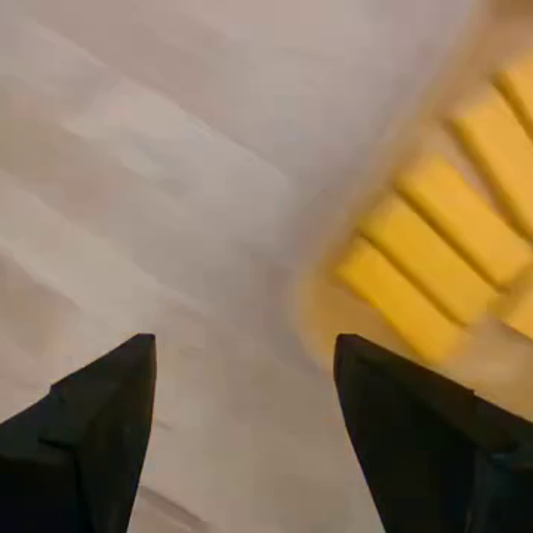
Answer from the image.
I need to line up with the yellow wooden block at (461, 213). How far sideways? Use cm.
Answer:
right: 12.1 centimetres
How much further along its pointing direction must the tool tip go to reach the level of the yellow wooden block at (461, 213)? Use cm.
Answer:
14.5 centimetres
